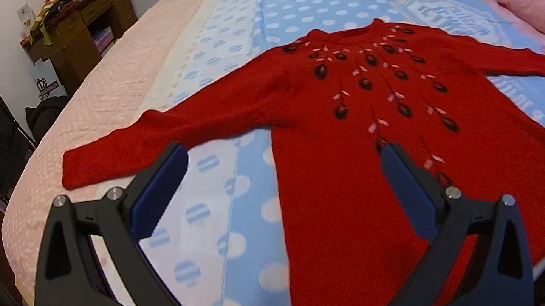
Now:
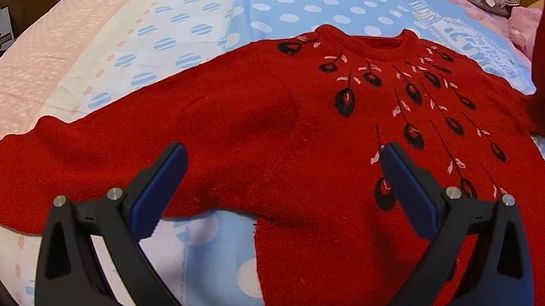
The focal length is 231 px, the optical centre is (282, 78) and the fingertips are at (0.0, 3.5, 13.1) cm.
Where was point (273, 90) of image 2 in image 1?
[279, 72]
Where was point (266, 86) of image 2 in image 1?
[275, 71]
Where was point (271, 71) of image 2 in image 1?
[278, 63]
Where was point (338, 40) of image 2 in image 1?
[321, 38]
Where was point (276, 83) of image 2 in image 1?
[281, 69]
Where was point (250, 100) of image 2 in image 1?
[266, 79]
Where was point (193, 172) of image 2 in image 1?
[240, 115]
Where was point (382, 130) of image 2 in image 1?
[343, 84]
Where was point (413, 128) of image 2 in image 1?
[366, 80]
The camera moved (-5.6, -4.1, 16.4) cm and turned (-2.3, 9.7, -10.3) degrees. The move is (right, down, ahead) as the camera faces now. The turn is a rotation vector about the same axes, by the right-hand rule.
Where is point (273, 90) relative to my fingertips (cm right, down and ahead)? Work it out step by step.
Match in image 1: (279, 72)
Lens distortion: small
Without the rotation = (279, 72) rotated by (2.3, -9.7, 10.3) degrees = (242, 59)
Shift in x = 242 - 273 = -31 px
Pixels from centre = 242 - 282 = -40 px
Depth = (focal length * move right - pixels from centre * move ahead) / shift = (231 * (-5.6) - (-40) * 16.4) / (-31) = (-1293.6 - (-656)) / (-31) = -637.6 / (-31) = 20.6 cm
Right of the camera = (x - centre x) * depth / focal length = (273 - 282) * 20.6 / 231 = -0.8 cm
Down from the camera = (y - centre y) * depth / focal length = (90 - 78) * 20.6 / 231 = 1.1 cm
From the fingertips = (right, down, depth) - fingertips = (-0.8, 1.1, 20.6) - (0.0, 3.5, 13.1) = (-0.8, -2.4, 7.5) cm
Would the fingertips close on that exact spot? no
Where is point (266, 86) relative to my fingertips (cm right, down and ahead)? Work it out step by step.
Match in image 1: (275, 71)
Lens distortion: small
Without the rotation = (275, 71) rotated by (2.3, -9.7, 10.3) degrees = (238, 57)
Shift in y = 57 - 86 = -29 px
Pixels from centre = 57 - 78 = -21 px
Depth = (focal length * move down - pixels from centre * move ahead) / shift = (231 * (-4.1) - (-21) * 16.4) / (-29) = (-947.1 - (-344.4)) / (-29) = -602.7 / (-29) = 20.8 cm
Right of the camera = (x - centre x) * depth / focal length = (266 - 282) * 20.8 / 231 = -1.4 cm
Down from the camera = (y - centre y) * depth / focal length = (86 - 78) * 20.8 / 231 = 0.7 cm
From the fingertips = (right, down, depth) - fingertips = (-1.4, 0.7, 20.8) - (0.0, 3.5, 13.1) = (-1.4, -2.8, 7.7) cm
Would the fingertips close on that exact spot? no
